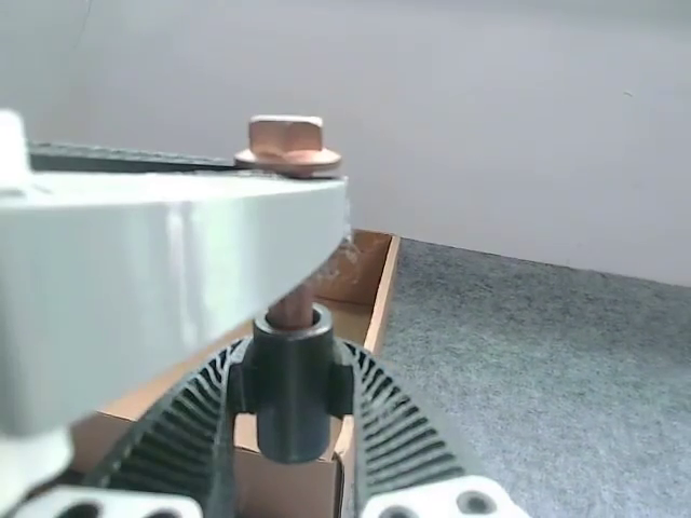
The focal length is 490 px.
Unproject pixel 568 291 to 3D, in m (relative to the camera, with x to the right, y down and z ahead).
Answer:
(0.193, 0.034, 0.412)

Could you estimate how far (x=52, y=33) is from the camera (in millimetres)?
465

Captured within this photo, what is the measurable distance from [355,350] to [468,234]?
35.9 cm

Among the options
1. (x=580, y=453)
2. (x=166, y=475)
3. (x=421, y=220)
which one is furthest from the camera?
(x=421, y=220)

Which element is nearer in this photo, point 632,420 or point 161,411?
point 161,411

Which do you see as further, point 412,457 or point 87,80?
point 87,80

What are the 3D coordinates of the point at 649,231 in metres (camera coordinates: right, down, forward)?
(0.257, -0.016, 0.406)

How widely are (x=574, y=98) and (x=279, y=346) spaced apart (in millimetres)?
354

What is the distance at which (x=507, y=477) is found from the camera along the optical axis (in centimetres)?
26.5

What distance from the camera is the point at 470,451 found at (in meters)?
0.09

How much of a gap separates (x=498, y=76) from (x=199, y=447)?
14.48 inches

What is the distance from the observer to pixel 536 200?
0.42 meters

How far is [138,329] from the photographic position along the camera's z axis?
0.06 metres

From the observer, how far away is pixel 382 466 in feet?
0.27

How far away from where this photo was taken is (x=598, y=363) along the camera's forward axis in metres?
0.34

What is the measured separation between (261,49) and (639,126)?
1.001 ft

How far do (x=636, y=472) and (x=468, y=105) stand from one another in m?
0.28

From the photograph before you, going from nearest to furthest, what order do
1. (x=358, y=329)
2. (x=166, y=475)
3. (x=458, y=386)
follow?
(x=166, y=475) → (x=458, y=386) → (x=358, y=329)

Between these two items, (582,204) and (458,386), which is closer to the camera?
(458,386)

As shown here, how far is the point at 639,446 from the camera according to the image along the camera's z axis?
285 mm

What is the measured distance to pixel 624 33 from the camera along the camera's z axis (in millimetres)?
340

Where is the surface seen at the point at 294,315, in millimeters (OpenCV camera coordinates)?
(-10, 14, 108)

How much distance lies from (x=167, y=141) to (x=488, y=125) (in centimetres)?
30.8
